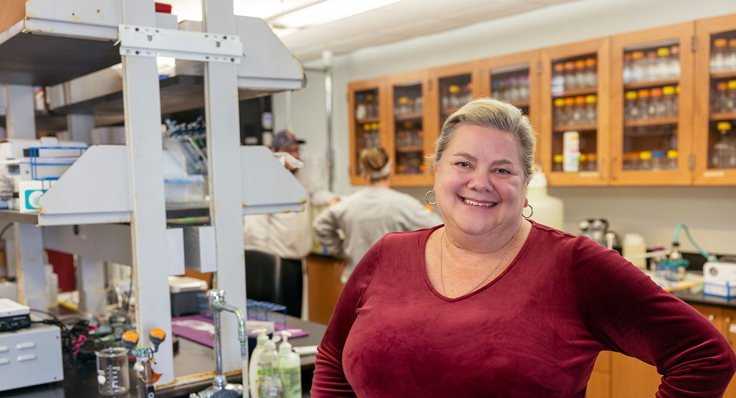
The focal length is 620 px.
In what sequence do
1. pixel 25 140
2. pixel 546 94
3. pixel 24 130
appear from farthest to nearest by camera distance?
pixel 546 94 > pixel 24 130 > pixel 25 140

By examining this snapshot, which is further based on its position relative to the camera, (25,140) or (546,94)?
(546,94)

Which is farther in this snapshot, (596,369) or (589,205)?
(589,205)

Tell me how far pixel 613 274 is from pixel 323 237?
2.92m

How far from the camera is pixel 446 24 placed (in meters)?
4.17

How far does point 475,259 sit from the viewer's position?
52.8 inches

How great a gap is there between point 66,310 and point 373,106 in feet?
8.94

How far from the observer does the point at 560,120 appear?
3602mm

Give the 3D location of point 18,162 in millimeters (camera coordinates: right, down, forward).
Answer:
(-1024, -107, 1819)

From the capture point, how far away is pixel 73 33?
1.50 m

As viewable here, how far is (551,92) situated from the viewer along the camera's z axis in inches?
141

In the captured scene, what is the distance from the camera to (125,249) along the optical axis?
193cm

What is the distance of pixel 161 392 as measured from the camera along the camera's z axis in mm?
1641

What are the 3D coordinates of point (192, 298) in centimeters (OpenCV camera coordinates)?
(-77, 44, 273)

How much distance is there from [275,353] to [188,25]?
0.93 m

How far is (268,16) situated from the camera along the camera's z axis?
13.1ft

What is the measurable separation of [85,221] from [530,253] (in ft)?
3.51

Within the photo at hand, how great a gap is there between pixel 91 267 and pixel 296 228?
5.95ft

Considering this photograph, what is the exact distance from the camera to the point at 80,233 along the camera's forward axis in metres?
2.31

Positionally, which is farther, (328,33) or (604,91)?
(328,33)

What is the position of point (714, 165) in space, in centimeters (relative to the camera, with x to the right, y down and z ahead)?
(167, -16, 299)

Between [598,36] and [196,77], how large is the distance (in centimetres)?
279

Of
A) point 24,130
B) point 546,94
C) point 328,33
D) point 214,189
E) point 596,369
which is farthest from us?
point 328,33
